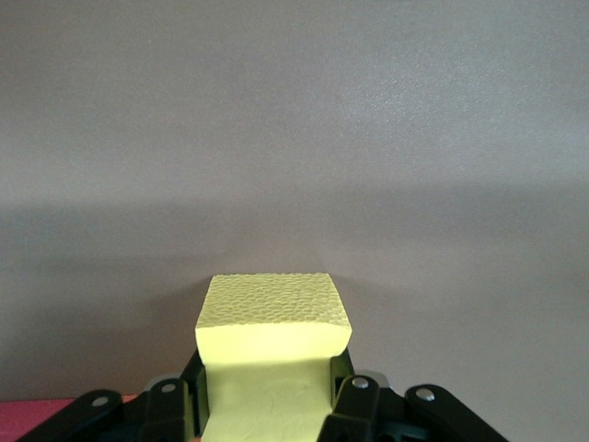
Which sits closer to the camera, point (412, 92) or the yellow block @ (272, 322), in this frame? the yellow block @ (272, 322)
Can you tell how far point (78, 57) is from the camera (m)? 0.162 m
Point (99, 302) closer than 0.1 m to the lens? no
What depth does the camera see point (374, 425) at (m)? 0.092 m
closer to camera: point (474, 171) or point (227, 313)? point (227, 313)
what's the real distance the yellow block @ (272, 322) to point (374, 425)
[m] 0.047 m
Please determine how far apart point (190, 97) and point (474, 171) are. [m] 0.148 m
